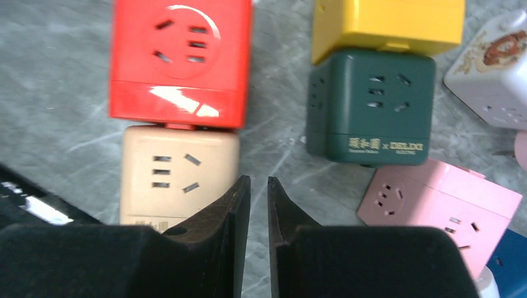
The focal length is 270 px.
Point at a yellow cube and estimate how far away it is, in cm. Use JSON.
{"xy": [412, 26], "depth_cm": 12.1}
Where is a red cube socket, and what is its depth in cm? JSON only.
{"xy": [181, 49], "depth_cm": 11.5}
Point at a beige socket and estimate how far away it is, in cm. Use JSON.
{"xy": [180, 162], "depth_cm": 12.7}
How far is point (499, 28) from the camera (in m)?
0.171
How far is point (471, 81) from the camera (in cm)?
17.0
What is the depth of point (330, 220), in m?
0.208
